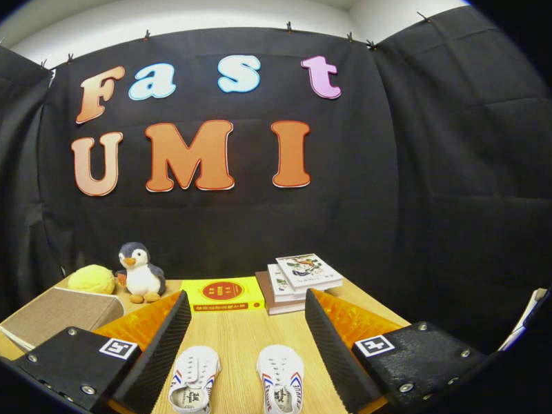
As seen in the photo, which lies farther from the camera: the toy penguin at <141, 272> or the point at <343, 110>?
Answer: point at <343, 110>
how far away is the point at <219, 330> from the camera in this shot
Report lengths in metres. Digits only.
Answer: 0.48
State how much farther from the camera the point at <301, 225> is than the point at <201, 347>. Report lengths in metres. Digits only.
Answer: 0.57
